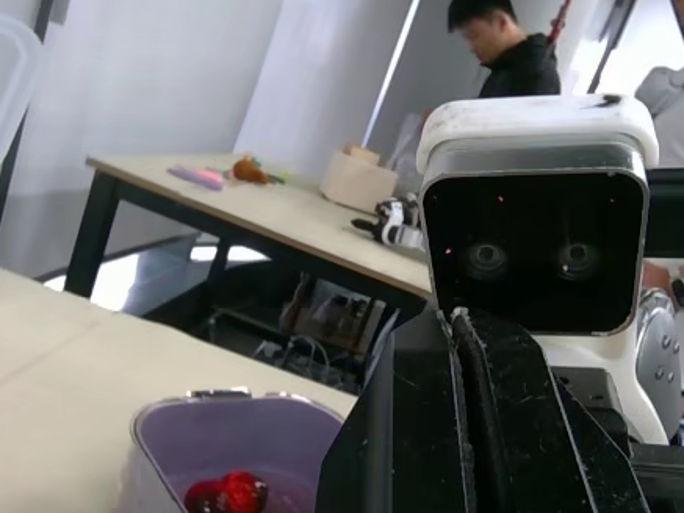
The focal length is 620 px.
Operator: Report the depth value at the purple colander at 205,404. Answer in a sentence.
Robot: That's 16.1 inches.
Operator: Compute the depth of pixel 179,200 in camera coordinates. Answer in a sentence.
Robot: That's 46.2 inches.
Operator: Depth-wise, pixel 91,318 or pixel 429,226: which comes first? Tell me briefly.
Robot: Pixel 429,226, by the look of it.
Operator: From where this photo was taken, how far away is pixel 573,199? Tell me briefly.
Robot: Looks like 4.4 inches.
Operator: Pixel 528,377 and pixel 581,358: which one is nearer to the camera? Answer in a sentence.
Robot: That would be pixel 528,377.
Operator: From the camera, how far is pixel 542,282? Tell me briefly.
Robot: Roughly 4.8 inches from the viewpoint.
